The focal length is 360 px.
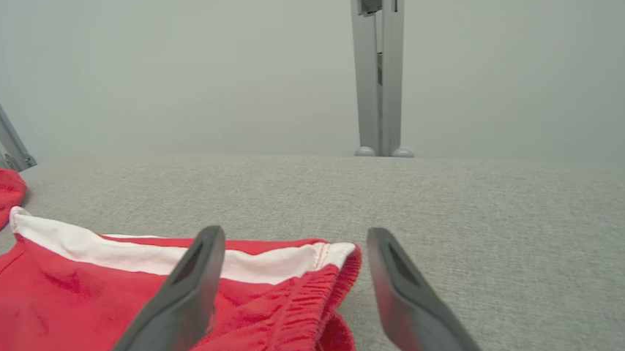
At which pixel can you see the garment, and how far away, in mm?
[71, 327], 210 mm

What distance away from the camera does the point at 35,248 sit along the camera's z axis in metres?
0.27

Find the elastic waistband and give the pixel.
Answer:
(298, 341)

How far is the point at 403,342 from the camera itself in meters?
0.08

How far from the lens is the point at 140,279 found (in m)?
0.23

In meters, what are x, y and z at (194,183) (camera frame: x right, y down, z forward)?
(-0.125, 0.008, 0.376)

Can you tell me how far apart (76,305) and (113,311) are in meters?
0.04

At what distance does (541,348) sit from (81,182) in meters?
0.47

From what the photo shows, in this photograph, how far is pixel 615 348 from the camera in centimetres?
17.5

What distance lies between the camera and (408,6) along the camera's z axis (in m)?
0.57

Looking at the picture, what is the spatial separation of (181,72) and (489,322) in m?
0.69

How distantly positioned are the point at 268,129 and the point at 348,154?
0.548 feet

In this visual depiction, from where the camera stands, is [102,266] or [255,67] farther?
[255,67]

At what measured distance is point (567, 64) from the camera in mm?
546

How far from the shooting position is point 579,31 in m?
0.53

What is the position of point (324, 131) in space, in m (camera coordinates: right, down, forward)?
(0.022, -0.081, 0.700)

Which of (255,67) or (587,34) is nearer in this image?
(587,34)

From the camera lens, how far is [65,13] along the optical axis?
72.2cm

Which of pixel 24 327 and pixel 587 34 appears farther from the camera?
pixel 587 34
